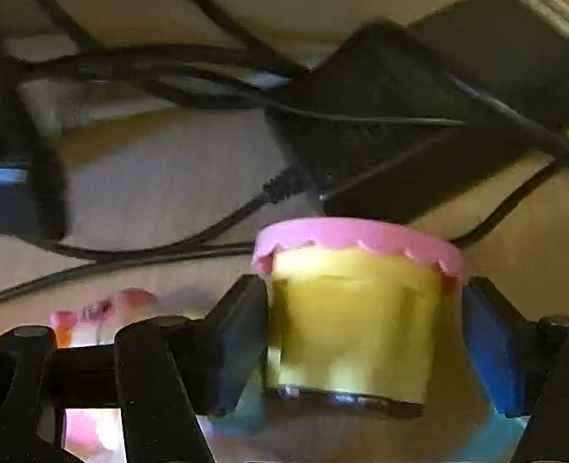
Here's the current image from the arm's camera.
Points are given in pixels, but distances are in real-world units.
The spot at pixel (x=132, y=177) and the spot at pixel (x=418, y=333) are 0.142 m apart.
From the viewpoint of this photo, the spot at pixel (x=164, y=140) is 0.243 m away.
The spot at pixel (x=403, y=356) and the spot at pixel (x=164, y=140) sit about 0.149 m from each other.
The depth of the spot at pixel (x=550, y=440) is 0.069 m.
